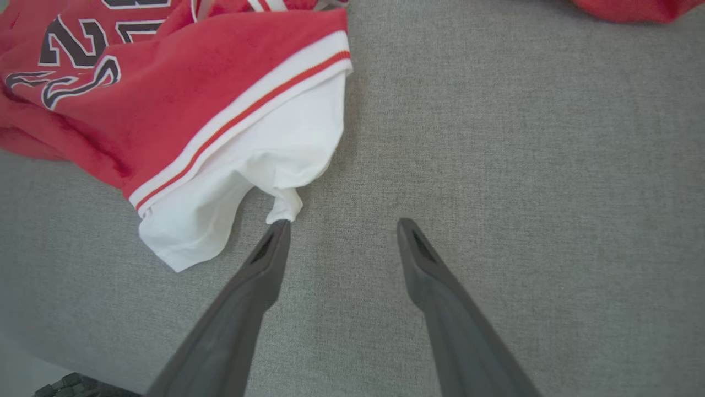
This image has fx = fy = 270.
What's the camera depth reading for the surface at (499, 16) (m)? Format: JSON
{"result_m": 0.164}
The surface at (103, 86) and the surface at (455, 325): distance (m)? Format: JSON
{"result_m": 0.226}
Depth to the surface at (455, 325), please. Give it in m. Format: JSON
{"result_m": 0.066}
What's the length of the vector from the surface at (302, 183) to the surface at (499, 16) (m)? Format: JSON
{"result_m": 0.160}
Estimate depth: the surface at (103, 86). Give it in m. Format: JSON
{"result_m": 0.161}
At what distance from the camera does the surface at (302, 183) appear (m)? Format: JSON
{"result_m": 0.133}
